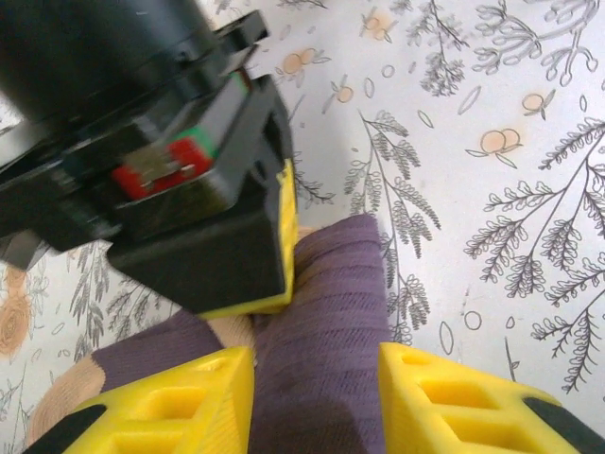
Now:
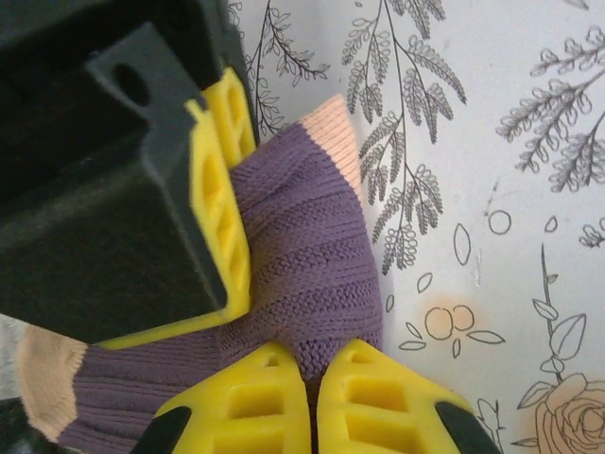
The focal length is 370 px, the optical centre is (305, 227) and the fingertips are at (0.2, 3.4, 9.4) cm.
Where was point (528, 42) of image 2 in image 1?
[480, 187]
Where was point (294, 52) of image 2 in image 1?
[306, 181]
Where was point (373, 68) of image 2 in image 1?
[369, 198]
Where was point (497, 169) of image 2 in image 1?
[467, 280]
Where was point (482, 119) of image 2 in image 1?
[453, 241]
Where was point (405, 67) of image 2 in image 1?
[393, 199]
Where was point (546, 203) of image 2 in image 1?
[505, 306]
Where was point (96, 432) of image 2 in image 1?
out of view
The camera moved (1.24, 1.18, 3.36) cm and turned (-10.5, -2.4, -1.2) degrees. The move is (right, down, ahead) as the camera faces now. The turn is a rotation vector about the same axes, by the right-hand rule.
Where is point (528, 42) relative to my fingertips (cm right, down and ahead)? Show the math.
Match in image 1: (480, 187)
Lens distortion: small
Corrected for the turn = (480, 187) rotated by (10.5, 2.4, 1.2) degrees = (508, 119)
Shift in y = 119 - 42 = 77 px
Pixels from centre = 119 - 227 = -108 px
Depth = (focal length * move down - pixels from centre * move ahead) / shift = (370 * 1.18 - (-108) * 3.36) / 77 = (436.6 - (-362.88)) / 77 = 799.48 / 77 = 10.4 cm
Right of the camera ~ 6.4 cm
Down from the camera ~ -5.3 cm
From the fingertips = (right, down, depth) - fingertips = (6.4, -5.3, 10.4) - (0.2, 3.4, 9.4) = (6.2, -8.7, 1.0) cm
If I closed now, would that point be between the fingertips? no
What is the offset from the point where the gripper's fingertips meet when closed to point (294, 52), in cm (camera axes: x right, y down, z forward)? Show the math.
Match in image 1: (306, 181)
Lens distortion: small
Corrected for the turn = (306, 181) rotated by (10.5, 2.4, 1.2) degrees = (324, 110)
Shift in y = 110 - 52 = 58 px
Pixels from centre = 110 - 227 = -117 px
Depth = (focal length * move down - pixels from centre * move ahead) / shift = (370 * 1.18 - (-117) * 3.36) / 58 = (436.6 - (-393.12)) / 58 = 829.72 / 58 = 14.3 cm
Right of the camera = (x - centre x) * depth / focal length = (294 - 305) * 14.3 / 370 = -0.4 cm
Down from the camera = (y - centre y) * depth / focal length = (52 - 227) * 14.3 / 370 = -6.8 cm
From the fingertips = (right, down, depth) - fingertips = (-0.4, -6.8, 14.3) - (0.2, 3.4, 9.4) = (-0.6, -10.2, 4.9) cm
If I closed now, would that point be between the fingertips? no
